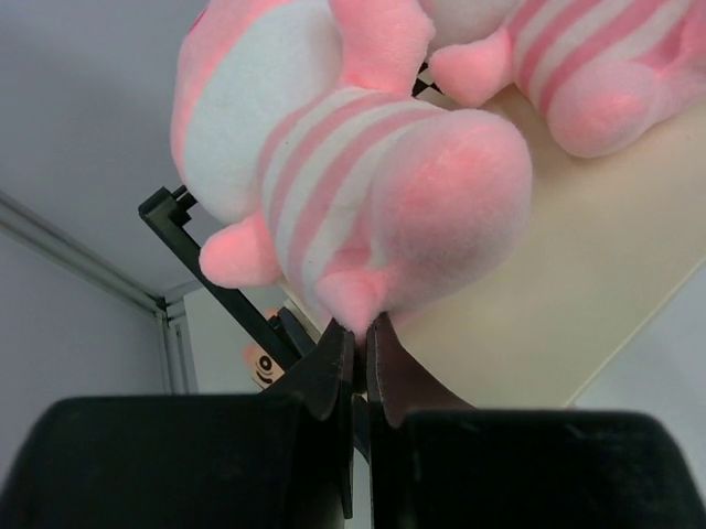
Along the optical axis, the spot at 487,280 lies beyond the spot at 351,154 by 0.06 m.
Along the optical axis, the spot at 117,169 lies beyond the spot at 289,53 by 0.38 m.
Along the optical axis, the spot at 121,348 lies beyond the spot at 584,129 by 0.48 m.
Measured from the camera, the spot at 487,381 is 0.17 m away.
The estimated distance from the spot at 351,154 to the spot at 487,280 is 0.09 m.
